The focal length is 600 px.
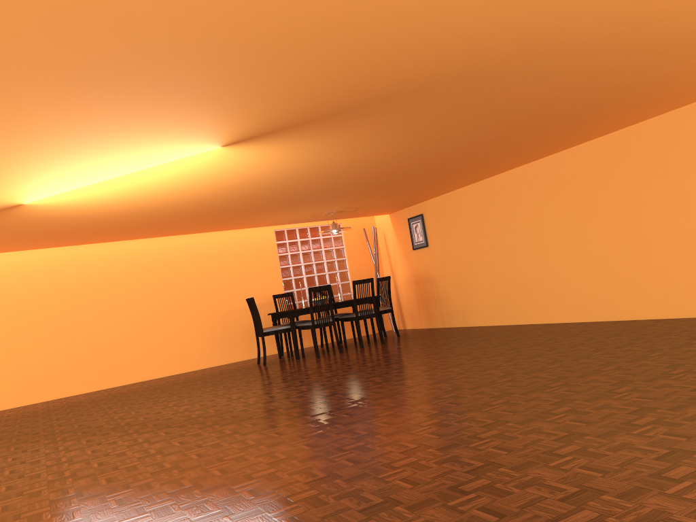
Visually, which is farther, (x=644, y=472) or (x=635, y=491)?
(x=644, y=472)

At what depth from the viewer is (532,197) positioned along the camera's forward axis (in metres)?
6.41

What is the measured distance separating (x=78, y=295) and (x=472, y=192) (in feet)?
16.1

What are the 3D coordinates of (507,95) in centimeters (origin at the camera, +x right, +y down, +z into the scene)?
(99, -102, 373)

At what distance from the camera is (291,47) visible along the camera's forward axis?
2501 mm

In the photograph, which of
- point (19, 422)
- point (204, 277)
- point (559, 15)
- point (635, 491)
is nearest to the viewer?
point (635, 491)

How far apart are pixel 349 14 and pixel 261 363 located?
547 centimetres

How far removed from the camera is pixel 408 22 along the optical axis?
8.04 ft

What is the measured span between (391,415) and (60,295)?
17.8 ft

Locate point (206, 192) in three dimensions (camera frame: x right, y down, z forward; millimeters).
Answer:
(-1215, -586, 5167)

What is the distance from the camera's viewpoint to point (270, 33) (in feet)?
7.69

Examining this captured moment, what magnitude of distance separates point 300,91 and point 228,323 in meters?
5.46

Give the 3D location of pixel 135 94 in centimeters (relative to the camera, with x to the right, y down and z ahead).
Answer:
(-96, -75, 274)

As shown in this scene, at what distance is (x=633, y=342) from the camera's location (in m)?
4.26

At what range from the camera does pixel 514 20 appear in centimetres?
260

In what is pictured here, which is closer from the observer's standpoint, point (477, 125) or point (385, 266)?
point (477, 125)

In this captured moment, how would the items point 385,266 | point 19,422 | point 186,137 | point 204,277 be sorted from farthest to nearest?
1. point 385,266
2. point 204,277
3. point 19,422
4. point 186,137

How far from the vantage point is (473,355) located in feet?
16.2

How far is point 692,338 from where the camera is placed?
4022 mm

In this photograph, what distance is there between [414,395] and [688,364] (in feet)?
4.89

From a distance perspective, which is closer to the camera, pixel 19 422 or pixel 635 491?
pixel 635 491

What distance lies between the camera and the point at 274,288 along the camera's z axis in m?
8.42

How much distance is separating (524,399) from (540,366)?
36.6 inches
